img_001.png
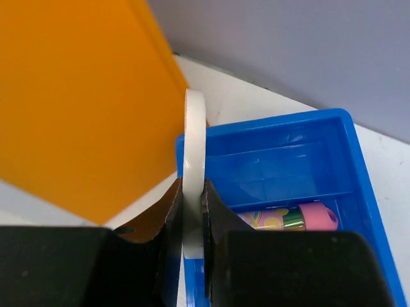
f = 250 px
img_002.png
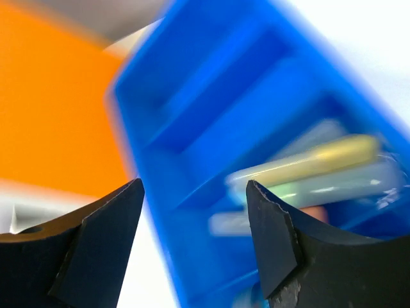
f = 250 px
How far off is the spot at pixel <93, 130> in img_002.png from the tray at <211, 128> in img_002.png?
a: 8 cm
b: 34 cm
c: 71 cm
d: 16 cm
d
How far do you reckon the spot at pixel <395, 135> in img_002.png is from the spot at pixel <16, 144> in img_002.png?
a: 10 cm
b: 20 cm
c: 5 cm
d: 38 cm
d
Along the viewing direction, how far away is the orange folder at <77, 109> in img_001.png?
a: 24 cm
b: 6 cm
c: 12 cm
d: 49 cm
a
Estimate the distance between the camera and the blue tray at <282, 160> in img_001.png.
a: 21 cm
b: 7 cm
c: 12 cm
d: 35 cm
d
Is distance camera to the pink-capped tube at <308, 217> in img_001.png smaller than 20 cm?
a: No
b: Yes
a
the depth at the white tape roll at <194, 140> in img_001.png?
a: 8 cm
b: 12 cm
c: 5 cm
b
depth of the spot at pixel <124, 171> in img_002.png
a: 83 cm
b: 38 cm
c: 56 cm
b
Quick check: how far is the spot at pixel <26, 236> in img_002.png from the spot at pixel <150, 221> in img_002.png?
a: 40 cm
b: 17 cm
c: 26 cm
b
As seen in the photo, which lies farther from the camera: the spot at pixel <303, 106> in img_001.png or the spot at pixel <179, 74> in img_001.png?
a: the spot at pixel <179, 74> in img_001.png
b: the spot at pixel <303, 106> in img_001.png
b
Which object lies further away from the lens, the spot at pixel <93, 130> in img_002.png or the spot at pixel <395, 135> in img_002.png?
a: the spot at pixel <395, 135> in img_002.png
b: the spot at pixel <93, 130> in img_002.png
b
